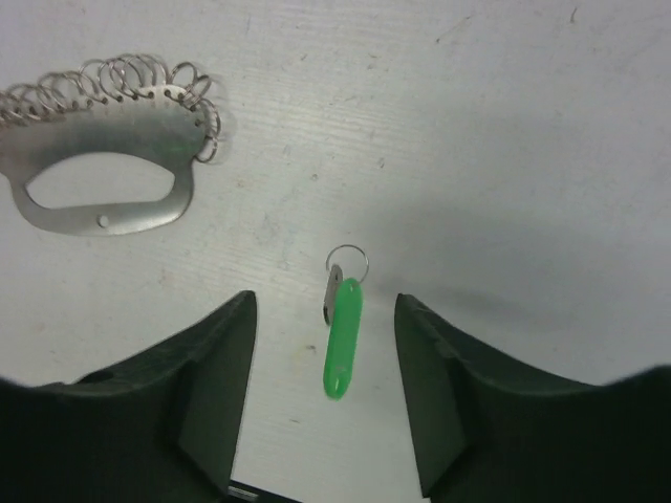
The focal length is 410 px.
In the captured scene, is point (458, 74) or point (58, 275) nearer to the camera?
point (458, 74)

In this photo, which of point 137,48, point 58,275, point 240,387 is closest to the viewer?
point 240,387

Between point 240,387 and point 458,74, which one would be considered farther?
point 458,74

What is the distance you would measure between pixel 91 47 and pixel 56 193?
0.091 meters

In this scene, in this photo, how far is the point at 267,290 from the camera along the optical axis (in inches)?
9.71

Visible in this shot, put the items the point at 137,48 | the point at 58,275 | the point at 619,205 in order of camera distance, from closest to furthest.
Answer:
the point at 619,205 → the point at 137,48 → the point at 58,275

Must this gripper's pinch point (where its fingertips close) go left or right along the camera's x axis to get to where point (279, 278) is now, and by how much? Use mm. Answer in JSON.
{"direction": "left", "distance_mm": 29}

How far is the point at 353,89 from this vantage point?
0.221 m

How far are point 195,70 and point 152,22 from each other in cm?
3.7

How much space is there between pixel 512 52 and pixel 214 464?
0.725ft

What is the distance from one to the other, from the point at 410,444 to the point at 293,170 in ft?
0.584

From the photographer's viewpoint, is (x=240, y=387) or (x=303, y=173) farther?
(x=303, y=173)

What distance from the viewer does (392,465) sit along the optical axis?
253mm

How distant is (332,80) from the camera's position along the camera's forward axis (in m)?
0.222

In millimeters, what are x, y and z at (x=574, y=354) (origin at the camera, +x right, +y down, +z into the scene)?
(133, 58, 226)

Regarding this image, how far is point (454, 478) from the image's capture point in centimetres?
8.1

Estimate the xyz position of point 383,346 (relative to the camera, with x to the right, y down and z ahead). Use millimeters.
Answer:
(29, 56, 241)

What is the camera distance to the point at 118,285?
0.261m

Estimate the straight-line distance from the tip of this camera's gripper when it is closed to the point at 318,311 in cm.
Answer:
9.7

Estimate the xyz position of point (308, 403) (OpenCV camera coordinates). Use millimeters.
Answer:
(-15, 95, 255)

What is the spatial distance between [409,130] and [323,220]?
6.8cm

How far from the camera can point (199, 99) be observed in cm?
23.4

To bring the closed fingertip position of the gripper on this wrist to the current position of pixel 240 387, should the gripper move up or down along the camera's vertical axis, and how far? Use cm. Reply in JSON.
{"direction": "down", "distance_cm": 2.2}

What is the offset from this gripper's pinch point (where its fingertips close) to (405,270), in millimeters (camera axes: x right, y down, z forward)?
(43, -7, 83)

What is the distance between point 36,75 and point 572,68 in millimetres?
303

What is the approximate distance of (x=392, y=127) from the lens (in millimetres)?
221

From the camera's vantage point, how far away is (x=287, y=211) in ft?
0.778
